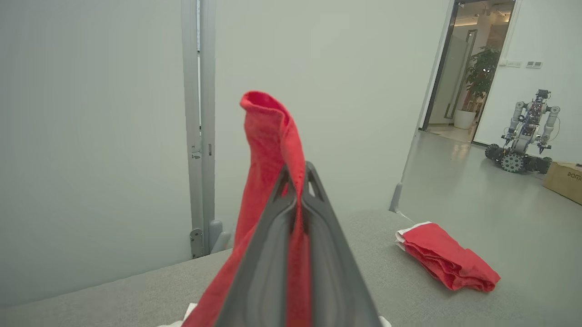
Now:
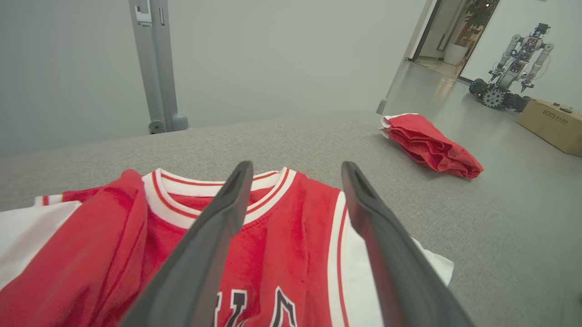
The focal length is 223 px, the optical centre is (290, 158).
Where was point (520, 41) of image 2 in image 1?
[524, 106]
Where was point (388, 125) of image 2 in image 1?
[402, 240]
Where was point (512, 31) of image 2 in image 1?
[514, 99]
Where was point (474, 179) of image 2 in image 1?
[491, 291]
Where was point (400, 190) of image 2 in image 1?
[420, 314]
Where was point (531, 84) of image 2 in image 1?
[548, 145]
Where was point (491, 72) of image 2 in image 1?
[504, 137]
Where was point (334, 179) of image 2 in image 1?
hidden
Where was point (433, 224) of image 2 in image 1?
out of view
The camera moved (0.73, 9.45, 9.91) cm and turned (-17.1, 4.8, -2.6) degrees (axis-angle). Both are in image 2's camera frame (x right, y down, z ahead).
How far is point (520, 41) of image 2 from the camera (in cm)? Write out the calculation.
In image 1: (524, 106)
Lens distortion: too large to triangulate
Depth ≈ 250.4 cm
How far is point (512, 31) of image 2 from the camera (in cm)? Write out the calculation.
In image 1: (514, 99)
Lens distortion: too large to triangulate
Depth ≈ 266.6 cm
